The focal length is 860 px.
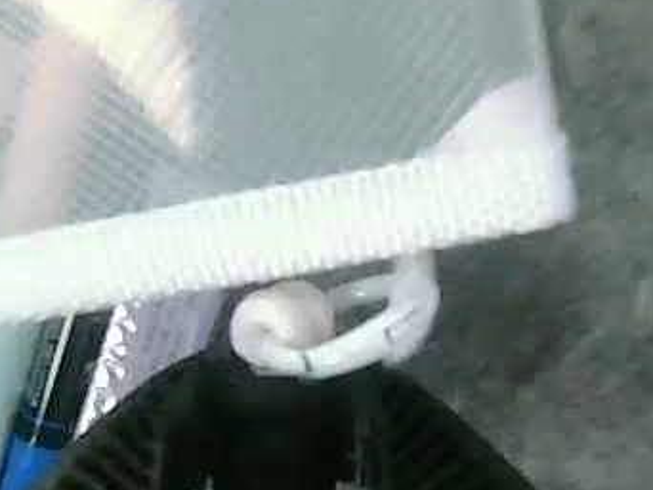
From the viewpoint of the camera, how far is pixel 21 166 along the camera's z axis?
0.145 m

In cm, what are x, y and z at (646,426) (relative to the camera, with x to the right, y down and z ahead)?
(5.5, 3.1, 14.8)

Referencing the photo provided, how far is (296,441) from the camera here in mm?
123

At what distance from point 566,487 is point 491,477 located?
0.053 m

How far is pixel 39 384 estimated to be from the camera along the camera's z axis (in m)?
0.144

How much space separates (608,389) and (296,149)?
67 mm

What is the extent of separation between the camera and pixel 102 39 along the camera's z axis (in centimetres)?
14.3

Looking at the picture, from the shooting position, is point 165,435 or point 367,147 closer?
point 165,435

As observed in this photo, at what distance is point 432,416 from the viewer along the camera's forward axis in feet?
0.387

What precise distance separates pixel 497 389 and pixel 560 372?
0.011m

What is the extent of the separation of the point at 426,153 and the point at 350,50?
0.069 ft

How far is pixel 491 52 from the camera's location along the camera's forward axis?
0.466 ft

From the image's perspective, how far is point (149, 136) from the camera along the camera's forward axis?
5.69 inches

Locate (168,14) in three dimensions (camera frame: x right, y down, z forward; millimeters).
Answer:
(-25, -37, 143)

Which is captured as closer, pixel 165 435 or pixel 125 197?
pixel 165 435

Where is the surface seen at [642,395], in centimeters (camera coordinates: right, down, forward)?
(5.4, 2.6, 14.8)

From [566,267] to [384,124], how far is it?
0.128 feet

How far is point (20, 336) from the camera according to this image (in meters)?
0.142

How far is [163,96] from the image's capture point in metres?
0.144

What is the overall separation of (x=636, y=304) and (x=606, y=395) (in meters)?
0.017
